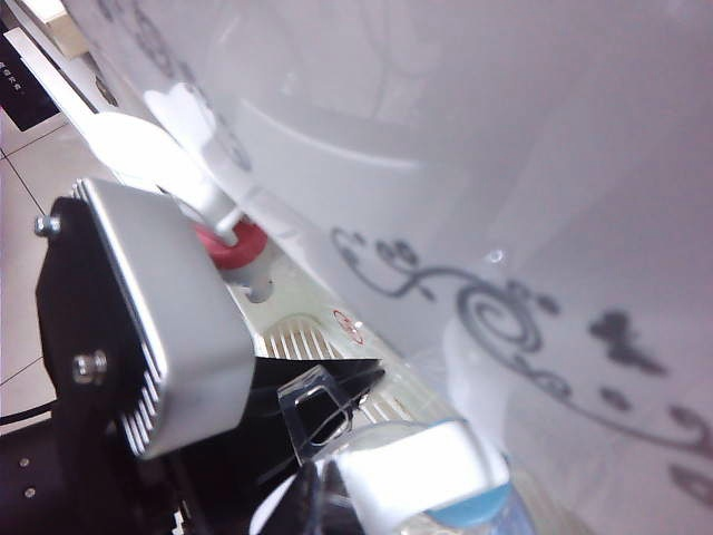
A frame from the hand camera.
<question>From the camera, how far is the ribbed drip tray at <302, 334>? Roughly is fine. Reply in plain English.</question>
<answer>In this image, the depth of the ribbed drip tray at <302, 334> is roughly 351mm.</answer>
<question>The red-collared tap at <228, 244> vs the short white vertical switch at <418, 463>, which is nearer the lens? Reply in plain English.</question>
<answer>Of the short white vertical switch at <418, 463> and the red-collared tap at <228, 244>, the one nearer the lens is the short white vertical switch.</answer>
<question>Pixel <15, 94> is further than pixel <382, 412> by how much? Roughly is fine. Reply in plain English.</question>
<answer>Pixel <15, 94> sits deeper in the scene than pixel <382, 412>, by 2352mm.</answer>
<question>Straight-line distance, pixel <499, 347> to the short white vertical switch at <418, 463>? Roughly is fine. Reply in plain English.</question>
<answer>The estimated distance from the short white vertical switch at <418, 463> to pixel <499, 347> is 45mm.</answer>
